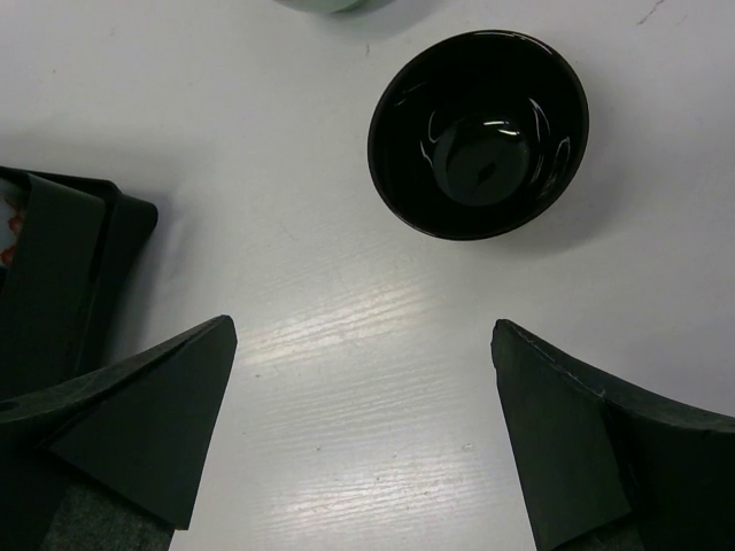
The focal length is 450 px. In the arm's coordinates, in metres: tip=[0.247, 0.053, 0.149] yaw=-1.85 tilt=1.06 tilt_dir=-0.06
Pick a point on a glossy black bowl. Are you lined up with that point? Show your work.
Glossy black bowl: pixel (480, 125)
Where the gripper would land if lowered vertically: (456, 334)
Error right in the picture ≈ 0.023 m
Error up in the picture ≈ 0.124 m
Picture right, in the arm's axes = (cos(yaw), sin(yaw)) = (cos(-1.85), sin(-1.85)) = (-0.276, -0.961)
Picture up, in the arm's axes = (-sin(yaw), cos(yaw)) = (0.961, -0.276)
Move = error right × picture right + error up × picture up = 0.023 × (-0.276, -0.961) + 0.124 × (0.961, -0.276) = (0.113, -0.056) m
Target = tip + move = (0.247, 0.053) + (0.113, -0.056) = (0.360, -0.003) m
Length of the move = √(0.113² + (-0.056)²) = 0.126 m
Lined up (within 0.02 m)? 0.126 ≥ 0.02, so no
